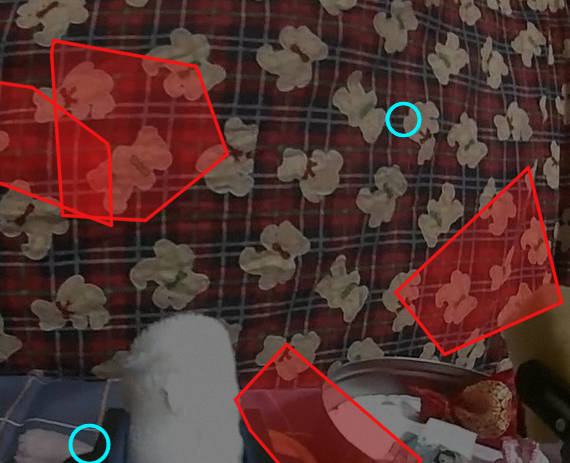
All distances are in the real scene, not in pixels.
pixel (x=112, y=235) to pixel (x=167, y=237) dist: 5.4 cm.
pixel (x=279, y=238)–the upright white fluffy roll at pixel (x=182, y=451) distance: 36.2 cm.
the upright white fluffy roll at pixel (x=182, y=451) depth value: 8.5 cm.
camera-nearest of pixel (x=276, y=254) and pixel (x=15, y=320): Pixel (x=15, y=320).
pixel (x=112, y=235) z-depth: 37.7 cm.
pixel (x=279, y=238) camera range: 44.5 cm.
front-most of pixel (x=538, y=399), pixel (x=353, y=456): Pixel (x=538, y=399).
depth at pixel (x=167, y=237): 39.9 cm.
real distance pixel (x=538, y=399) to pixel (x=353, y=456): 13.2 cm.
